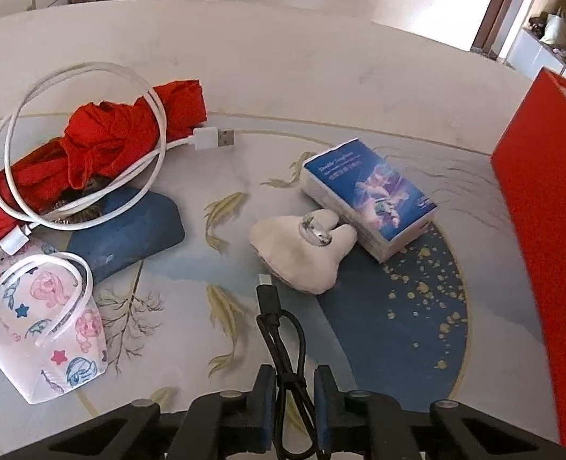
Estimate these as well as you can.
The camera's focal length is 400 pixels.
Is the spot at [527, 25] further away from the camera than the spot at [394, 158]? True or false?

True

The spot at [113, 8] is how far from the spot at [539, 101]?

About 53.2 centimetres

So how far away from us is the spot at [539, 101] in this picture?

About 25.9 centimetres

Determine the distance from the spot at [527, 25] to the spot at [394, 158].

About 308.3 centimetres

